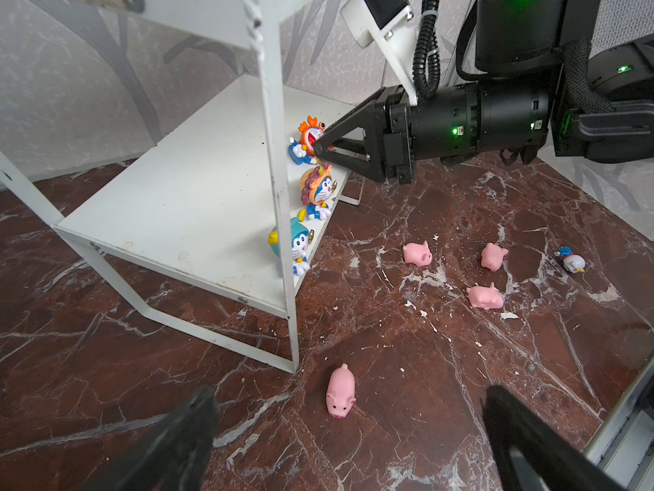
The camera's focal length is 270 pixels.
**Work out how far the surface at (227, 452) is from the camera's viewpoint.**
about 29.5 cm

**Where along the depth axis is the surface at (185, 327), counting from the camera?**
about 36.3 cm

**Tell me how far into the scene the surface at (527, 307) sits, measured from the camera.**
about 40.1 cm

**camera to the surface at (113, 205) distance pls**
about 25.5 cm

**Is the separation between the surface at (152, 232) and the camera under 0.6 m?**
yes

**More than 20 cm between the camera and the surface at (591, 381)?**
yes

